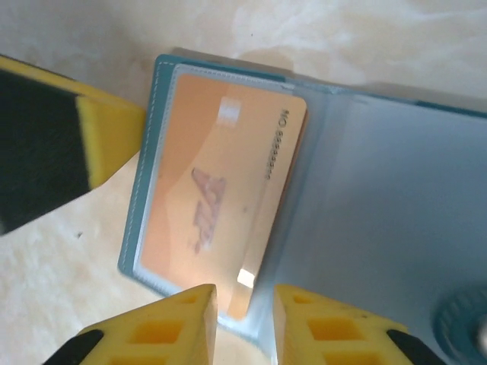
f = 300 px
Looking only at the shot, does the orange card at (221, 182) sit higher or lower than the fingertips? Higher
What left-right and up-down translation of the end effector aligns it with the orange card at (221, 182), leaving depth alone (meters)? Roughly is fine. Left 0.01 m, then up 0.02 m
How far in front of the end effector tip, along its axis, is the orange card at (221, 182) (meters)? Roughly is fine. 0.04 m
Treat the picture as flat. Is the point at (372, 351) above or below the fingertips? Below
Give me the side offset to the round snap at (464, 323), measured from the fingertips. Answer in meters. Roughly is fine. Right 0.06 m
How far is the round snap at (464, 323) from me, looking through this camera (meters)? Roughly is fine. 0.08 m
